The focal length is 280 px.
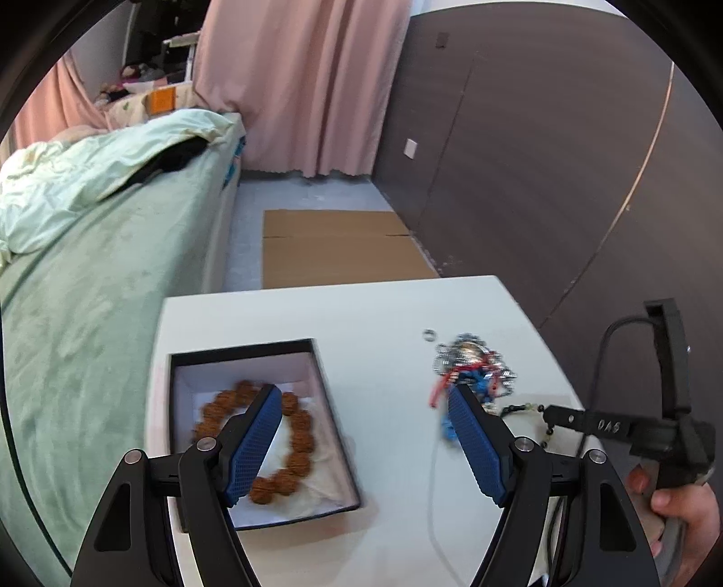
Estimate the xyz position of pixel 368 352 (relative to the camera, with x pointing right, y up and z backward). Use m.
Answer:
(0.004, -0.036, -0.264)

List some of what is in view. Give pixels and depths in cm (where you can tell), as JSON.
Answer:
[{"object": "small ring", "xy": [429, 335]}, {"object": "black box", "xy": [334, 433], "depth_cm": 15.4}, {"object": "brown seed-bead bracelet", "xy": [298, 450]}, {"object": "dark panelled wall", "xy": [543, 181], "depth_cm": 58.5}, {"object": "green bed", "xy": [90, 280]}, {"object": "white table", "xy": [370, 325], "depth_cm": 28.6}]

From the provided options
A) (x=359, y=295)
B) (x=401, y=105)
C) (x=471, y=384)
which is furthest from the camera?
(x=401, y=105)

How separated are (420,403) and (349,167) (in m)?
1.62

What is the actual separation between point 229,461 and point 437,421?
0.20m

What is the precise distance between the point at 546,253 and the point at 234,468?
80.1 cm

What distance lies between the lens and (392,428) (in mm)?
217

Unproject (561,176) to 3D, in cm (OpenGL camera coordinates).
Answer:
(51.3, 35.9, -52.6)

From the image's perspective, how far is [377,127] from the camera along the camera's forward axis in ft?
4.44

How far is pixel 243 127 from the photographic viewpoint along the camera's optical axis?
1.14m

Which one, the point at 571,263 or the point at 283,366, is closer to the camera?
the point at 283,366

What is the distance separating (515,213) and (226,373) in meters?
0.84

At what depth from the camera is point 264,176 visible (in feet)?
5.00

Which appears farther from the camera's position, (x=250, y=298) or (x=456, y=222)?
(x=456, y=222)

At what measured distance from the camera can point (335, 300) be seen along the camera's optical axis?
0.30 m

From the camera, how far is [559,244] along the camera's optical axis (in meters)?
0.58

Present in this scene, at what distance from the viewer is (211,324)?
245mm

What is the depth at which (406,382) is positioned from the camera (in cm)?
25.0
